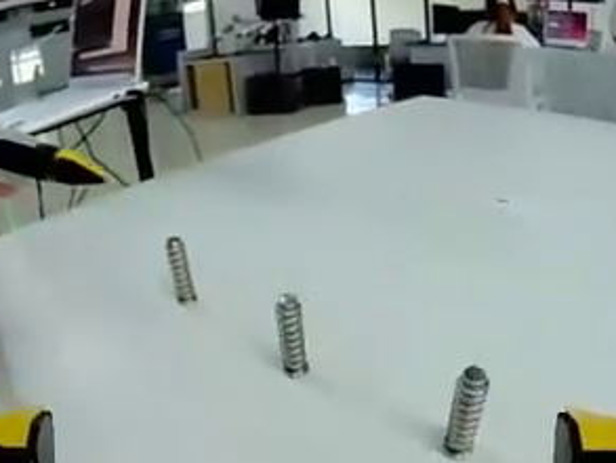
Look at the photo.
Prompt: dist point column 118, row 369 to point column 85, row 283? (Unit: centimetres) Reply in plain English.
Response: Point column 85, row 283 lies at a distance from point column 118, row 369 of about 15.6 centimetres.

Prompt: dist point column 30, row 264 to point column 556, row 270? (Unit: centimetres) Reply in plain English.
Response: Point column 556, row 270 lies at a distance from point column 30, row 264 of about 55.7 centimetres.

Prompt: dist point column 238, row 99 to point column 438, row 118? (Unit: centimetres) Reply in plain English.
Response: Point column 438, row 118 lies at a distance from point column 238, row 99 of about 462.6 centimetres.

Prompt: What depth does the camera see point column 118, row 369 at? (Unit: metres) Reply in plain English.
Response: The distance from the camera to point column 118, row 369 is 0.290 metres.

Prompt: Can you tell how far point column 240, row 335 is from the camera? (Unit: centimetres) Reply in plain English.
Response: The distance between the lens and point column 240, row 335 is 32.0 centimetres.

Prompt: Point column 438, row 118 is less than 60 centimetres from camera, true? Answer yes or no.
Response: no

